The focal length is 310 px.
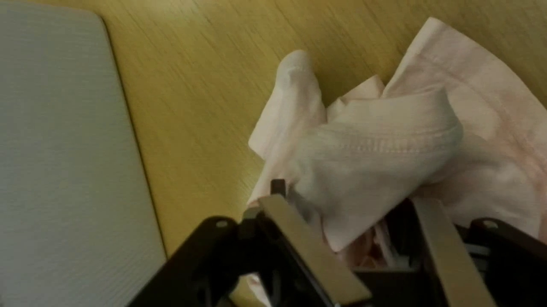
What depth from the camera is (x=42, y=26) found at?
0.242 m

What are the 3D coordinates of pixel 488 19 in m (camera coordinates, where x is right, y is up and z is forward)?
(0.122, 0.077, 0.179)

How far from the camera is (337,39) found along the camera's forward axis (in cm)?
21.3

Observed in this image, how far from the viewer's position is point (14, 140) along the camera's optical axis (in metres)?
0.223

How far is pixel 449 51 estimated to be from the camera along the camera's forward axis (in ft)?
0.582

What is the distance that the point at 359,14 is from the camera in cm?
20.3

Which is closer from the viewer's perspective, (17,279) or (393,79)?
(393,79)

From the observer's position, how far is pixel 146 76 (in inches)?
11.26

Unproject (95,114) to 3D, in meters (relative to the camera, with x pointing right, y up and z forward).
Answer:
(-0.160, 0.036, 0.279)

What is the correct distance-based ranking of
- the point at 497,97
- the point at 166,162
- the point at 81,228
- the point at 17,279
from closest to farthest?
1. the point at 497,97
2. the point at 17,279
3. the point at 81,228
4. the point at 166,162

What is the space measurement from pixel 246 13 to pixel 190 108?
94 mm

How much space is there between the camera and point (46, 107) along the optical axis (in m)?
0.243

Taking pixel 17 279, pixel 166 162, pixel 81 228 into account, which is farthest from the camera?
pixel 166 162

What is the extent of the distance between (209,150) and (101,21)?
6.03 inches

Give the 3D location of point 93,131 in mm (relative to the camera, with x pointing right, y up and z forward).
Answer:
(-161, 21, 278)

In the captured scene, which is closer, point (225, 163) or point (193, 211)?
point (225, 163)

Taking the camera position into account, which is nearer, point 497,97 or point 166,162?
point 497,97

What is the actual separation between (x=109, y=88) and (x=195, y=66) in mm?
94

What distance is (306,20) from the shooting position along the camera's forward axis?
0.712ft

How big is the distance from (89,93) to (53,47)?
43 mm

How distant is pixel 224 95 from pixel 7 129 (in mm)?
153

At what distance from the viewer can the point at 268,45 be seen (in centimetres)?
23.2

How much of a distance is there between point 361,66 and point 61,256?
270 millimetres
